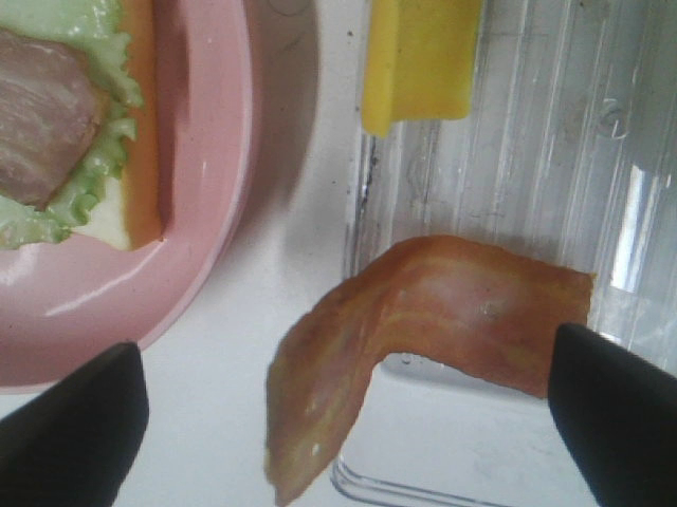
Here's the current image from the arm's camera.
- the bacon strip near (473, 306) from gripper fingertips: 53 millimetres
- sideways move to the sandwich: Left by 72 millimetres
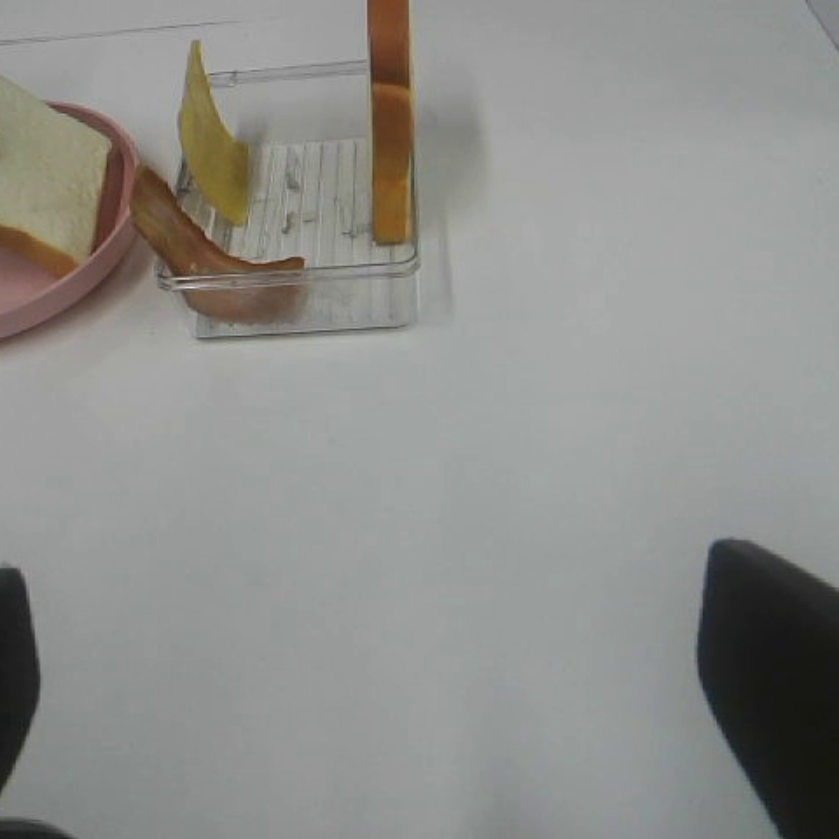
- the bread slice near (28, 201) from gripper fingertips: 437 millimetres
